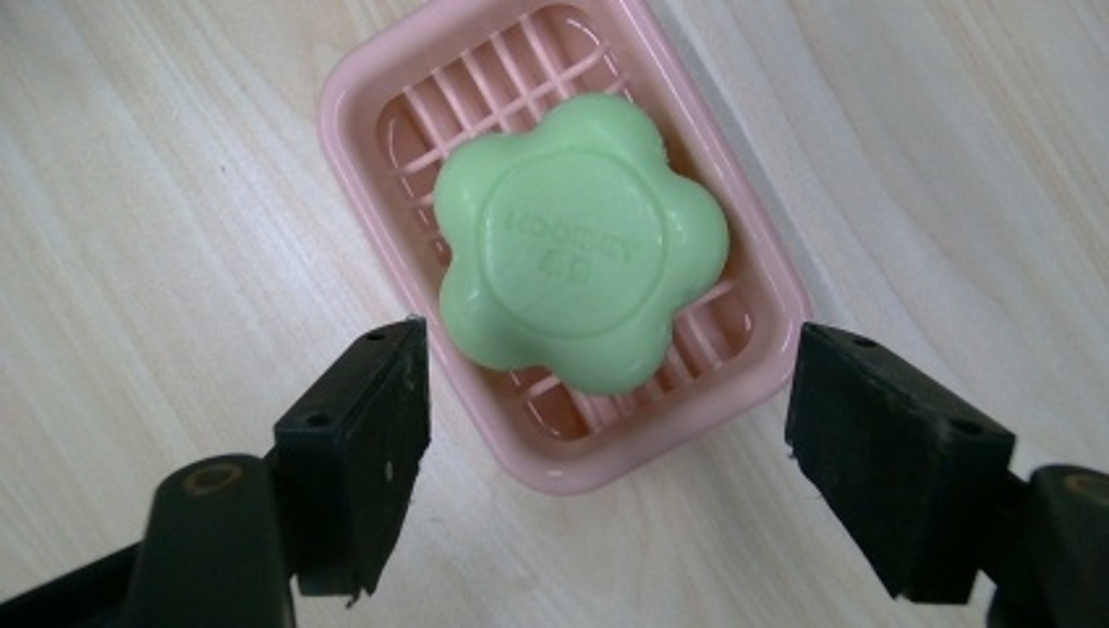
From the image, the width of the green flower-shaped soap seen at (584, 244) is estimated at 6.2 cm.
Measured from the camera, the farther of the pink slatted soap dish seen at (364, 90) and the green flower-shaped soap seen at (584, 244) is the pink slatted soap dish.
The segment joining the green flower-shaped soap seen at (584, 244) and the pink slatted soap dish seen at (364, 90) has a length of 7.1 cm.
